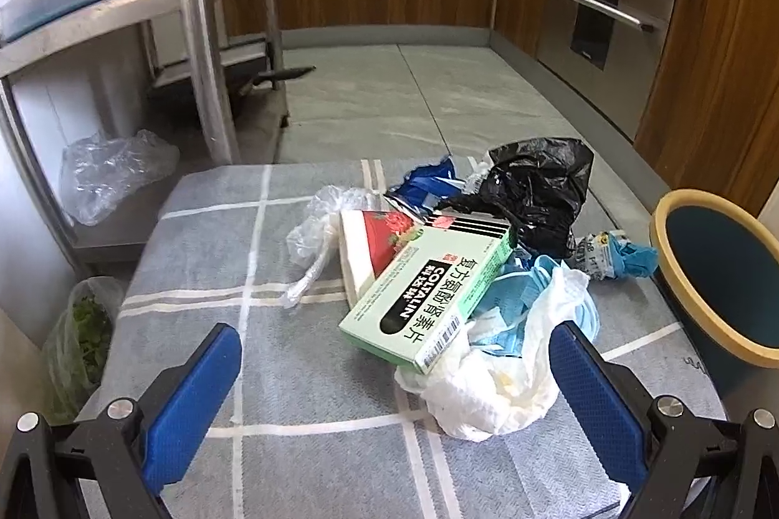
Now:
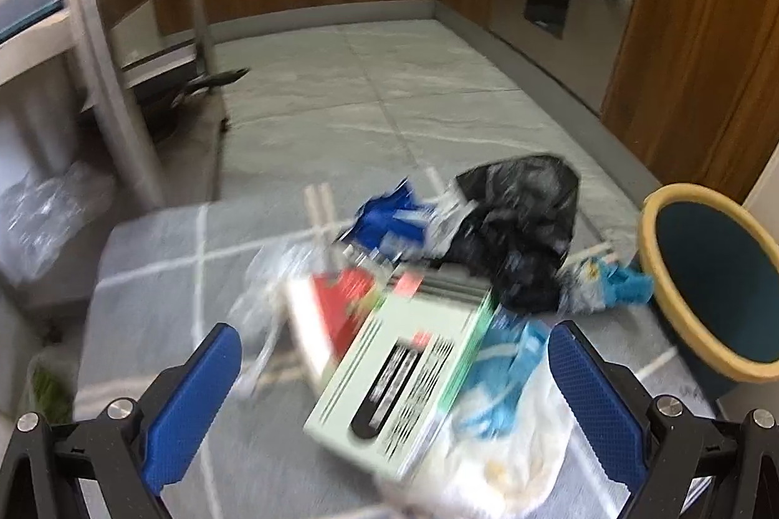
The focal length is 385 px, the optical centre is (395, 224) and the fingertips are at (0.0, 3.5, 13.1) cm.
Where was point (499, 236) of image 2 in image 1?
[520, 181]
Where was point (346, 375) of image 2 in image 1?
[383, 284]
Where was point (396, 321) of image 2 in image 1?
[430, 248]
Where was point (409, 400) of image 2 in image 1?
[435, 300]
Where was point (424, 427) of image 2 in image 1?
[446, 320]
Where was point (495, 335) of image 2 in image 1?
[512, 269]
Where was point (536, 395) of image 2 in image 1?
[544, 312]
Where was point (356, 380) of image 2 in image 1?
[392, 287]
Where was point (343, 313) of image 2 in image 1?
[385, 241]
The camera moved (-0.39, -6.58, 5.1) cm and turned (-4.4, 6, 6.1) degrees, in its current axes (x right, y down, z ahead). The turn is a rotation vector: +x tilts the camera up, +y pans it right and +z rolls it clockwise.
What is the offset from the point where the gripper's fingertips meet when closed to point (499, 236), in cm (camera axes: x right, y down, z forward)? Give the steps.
Match in image 1: (520, 181)
Lens distortion: small
Corrected for the turn = (520, 181) rotated by (4.4, -6, -6.1) degrees = (471, 142)
Parallax in y = 142 - 236 = -94 px
Pixels from centre = 142 - 224 = -82 px
Depth = (focal length · move down - pixels from centre · move ahead) / parallax = (385 · (-6.58) - (-82) · 5.1) / (-94) = (-2533.3 - (-418.2)) / (-94) = -2115.1 / (-94) = 22.5 cm
Right of the camera = (x - centre x) · depth / focal length = (499 - 395) · 22.5 / 385 = 6.1 cm
Down from the camera = (y - centre y) · depth / focal length = (236 - 224) · 22.5 / 385 = 0.7 cm
Offset = (right, down, depth) - fingertips = (6.1, 0.7, 22.5) - (0.0, 3.5, 13.1) = (6.1, -2.8, 9.4) cm
If I closed now, would that point be between the fingertips? no
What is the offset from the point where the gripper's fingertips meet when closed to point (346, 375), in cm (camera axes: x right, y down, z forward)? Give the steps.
Match in image 1: (383, 284)
Lens distortion: too large to triangulate
Depth by eye ≈ 21.5 cm
Right of the camera ≈ -2.9 cm
Down from the camera ≈ 9.0 cm
Offset = (right, down, depth) - fingertips = (-2.9, 9.0, 21.5) - (0.0, 3.5, 13.1) = (-2.9, 5.5, 8.4) cm
If I closed now, would that point be between the fingertips? no
